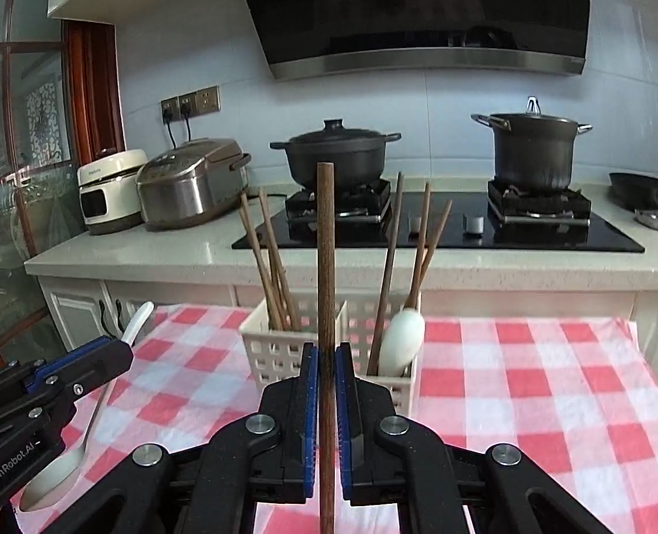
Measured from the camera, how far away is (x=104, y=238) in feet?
3.030

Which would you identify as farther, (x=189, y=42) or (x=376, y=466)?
(x=189, y=42)

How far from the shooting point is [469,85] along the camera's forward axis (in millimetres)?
884

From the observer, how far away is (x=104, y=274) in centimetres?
70.0

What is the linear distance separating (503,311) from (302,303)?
0.340 m

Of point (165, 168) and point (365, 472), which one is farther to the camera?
point (165, 168)

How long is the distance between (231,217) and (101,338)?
782 mm

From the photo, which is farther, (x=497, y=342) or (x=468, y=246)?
(x=468, y=246)

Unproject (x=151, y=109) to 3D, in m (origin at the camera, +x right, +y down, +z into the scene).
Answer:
(-0.676, -0.601, 1.155)

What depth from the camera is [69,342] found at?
919mm

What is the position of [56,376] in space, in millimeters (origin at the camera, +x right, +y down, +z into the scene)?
(-124, 50, 123)

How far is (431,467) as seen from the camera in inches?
2.54

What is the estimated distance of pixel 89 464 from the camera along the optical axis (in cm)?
29.9

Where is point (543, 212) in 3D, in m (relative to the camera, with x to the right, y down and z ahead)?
(0.439, -0.111, 0.637)

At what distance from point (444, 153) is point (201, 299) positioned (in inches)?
30.77

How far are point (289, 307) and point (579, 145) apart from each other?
3.389ft

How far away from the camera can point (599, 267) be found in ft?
1.441

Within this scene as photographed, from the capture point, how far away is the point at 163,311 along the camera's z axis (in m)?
0.675

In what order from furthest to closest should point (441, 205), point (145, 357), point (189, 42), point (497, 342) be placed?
point (189, 42) → point (441, 205) → point (145, 357) → point (497, 342)

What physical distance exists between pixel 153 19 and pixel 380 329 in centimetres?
140.5

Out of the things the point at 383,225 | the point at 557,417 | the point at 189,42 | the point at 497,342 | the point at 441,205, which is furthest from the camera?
the point at 189,42

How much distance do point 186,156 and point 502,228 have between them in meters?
0.750

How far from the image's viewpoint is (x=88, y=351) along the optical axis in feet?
0.488
